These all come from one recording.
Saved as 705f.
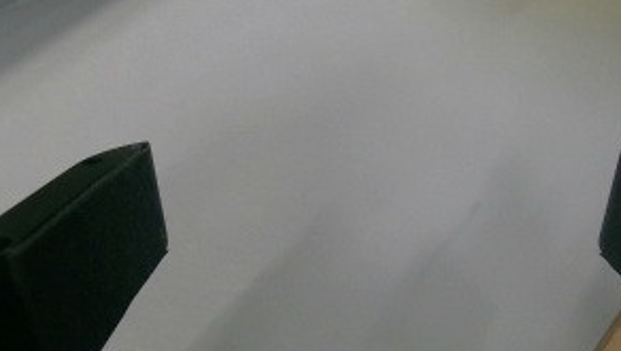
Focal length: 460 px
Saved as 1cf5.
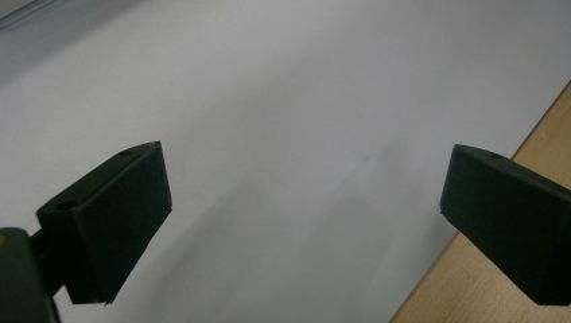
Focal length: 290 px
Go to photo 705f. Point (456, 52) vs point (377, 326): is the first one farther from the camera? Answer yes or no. Yes
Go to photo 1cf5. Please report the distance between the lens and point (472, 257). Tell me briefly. Looks like 5 inches.
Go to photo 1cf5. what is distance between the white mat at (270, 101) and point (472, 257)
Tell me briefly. roughly 4 inches
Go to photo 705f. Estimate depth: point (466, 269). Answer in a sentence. Point (466, 269) sits about 5 inches away.
